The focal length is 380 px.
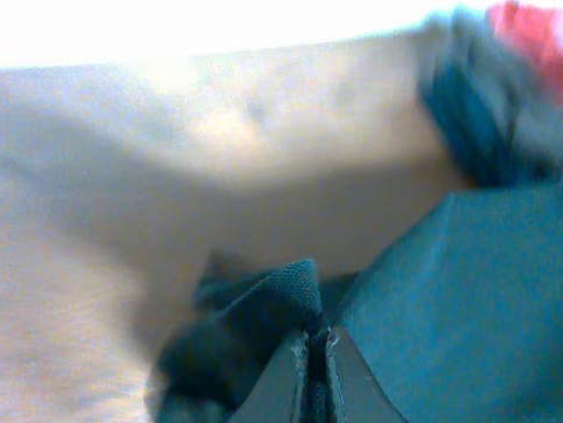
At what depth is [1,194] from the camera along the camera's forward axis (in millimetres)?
293

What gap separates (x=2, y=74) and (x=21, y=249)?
0.15 metres

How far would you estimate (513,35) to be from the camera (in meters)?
0.39

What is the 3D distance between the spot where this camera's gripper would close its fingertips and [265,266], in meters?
0.23

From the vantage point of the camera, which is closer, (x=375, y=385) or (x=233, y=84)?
(x=375, y=385)

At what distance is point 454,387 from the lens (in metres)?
0.25

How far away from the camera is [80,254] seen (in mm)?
289

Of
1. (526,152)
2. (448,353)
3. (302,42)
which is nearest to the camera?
(448,353)

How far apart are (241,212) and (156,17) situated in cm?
20.0

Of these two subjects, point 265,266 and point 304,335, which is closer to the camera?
point 304,335

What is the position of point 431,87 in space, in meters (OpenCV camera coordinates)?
(0.181, -0.150, 0.444)

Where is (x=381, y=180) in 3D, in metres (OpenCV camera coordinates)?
(0.107, -0.033, 0.396)

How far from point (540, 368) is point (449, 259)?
96mm

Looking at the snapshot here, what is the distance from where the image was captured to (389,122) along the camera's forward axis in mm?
434

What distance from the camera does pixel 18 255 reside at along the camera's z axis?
278mm

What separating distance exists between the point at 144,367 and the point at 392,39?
0.48 meters

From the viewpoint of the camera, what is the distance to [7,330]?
0.26m

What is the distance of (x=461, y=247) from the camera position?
0.868ft

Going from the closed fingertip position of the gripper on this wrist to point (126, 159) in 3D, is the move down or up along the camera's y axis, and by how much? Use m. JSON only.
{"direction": "up", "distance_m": 0.077}

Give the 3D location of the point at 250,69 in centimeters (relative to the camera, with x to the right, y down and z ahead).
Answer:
(-3.2, -14.9, 40.7)

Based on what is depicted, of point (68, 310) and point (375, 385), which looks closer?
point (375, 385)

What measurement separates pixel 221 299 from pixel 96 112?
0.628 ft

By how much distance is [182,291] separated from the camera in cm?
29.7

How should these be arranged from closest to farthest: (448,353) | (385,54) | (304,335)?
(304,335), (448,353), (385,54)

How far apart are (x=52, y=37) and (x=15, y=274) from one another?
20.4 cm

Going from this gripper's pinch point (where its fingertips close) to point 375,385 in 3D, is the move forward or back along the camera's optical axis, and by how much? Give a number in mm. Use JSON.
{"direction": "back", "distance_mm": 31}

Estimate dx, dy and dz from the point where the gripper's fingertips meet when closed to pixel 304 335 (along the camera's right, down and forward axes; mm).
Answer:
(-3, -5, -7)
